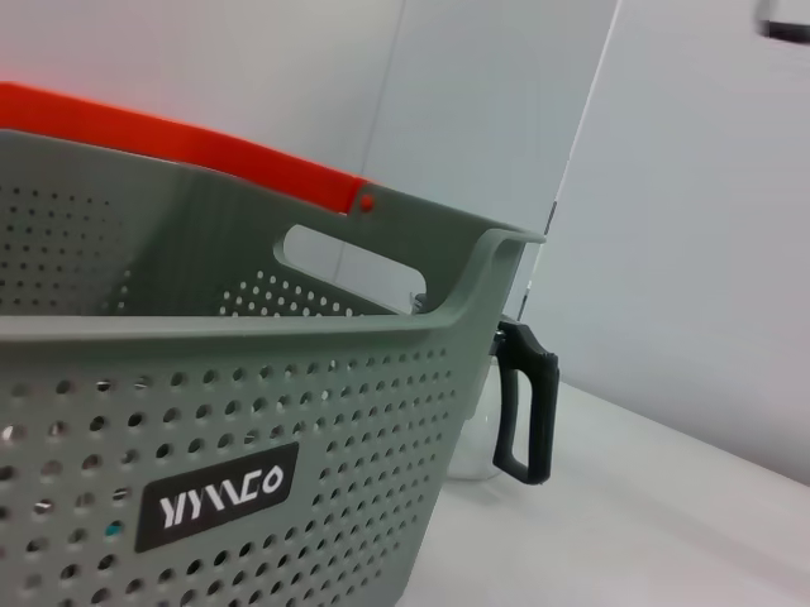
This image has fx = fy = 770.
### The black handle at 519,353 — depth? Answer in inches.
~21.0 inches.

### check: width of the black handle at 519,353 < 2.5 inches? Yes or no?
Yes.

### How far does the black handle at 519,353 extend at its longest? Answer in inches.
~4.3 inches.

